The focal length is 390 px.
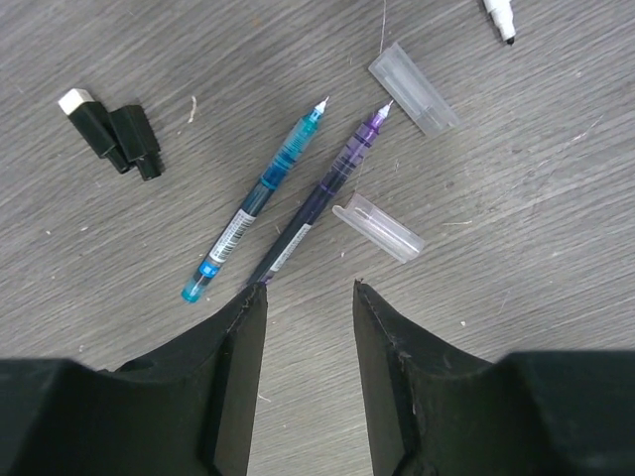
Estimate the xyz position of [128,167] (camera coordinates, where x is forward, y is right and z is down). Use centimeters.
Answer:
(18.4, -8.7, -3.6)

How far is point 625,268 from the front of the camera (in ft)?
0.592

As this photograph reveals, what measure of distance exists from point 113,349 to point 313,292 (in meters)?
0.125

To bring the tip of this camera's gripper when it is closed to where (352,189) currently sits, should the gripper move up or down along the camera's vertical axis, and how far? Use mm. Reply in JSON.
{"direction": "up", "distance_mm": 42}

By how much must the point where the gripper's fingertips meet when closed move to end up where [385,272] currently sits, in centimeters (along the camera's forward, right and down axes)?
(4.4, 3.8, -0.3)

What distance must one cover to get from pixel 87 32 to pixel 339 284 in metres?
0.165

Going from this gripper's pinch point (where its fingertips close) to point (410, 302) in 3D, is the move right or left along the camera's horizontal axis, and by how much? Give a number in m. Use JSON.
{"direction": "right", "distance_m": 0.052}

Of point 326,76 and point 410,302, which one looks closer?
point 326,76

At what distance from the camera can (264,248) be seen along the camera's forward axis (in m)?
0.196

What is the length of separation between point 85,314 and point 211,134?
13.0 centimetres

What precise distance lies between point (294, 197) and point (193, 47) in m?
0.080

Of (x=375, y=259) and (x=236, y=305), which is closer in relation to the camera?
(x=236, y=305)

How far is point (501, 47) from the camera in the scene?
158 mm

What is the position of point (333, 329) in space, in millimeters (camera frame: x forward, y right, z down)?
(207, 11, 46)

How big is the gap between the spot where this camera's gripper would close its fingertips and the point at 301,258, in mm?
48

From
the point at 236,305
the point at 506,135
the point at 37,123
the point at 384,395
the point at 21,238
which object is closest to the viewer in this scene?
the point at 384,395

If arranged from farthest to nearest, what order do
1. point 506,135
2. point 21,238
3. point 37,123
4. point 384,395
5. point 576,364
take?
point 21,238 → point 37,123 → point 506,135 → point 384,395 → point 576,364

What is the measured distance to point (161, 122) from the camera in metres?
0.182

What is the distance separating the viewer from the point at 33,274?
0.217m

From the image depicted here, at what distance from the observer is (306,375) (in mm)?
218

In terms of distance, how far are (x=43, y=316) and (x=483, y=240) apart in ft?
0.806

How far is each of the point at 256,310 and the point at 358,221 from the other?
0.246 feet

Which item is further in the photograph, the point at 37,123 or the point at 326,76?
the point at 37,123

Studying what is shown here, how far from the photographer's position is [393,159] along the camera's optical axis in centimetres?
17.6

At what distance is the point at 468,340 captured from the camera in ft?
0.657

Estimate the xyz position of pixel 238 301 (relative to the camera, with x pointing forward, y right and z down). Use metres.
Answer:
(0.121, -0.023, 0.018)

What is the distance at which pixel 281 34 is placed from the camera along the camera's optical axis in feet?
0.542
